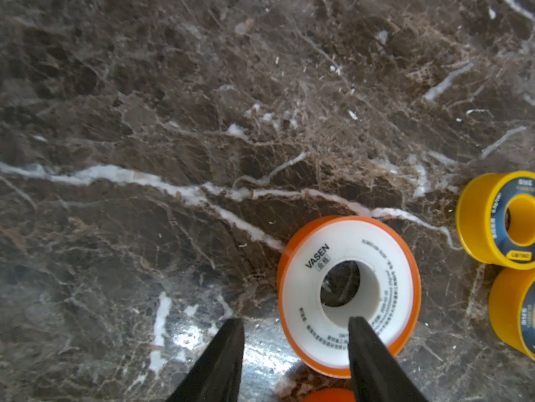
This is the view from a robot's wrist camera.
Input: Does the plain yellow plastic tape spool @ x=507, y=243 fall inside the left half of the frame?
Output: no
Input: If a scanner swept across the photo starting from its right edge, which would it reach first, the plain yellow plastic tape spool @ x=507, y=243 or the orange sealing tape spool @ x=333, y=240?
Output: the plain yellow plastic tape spool
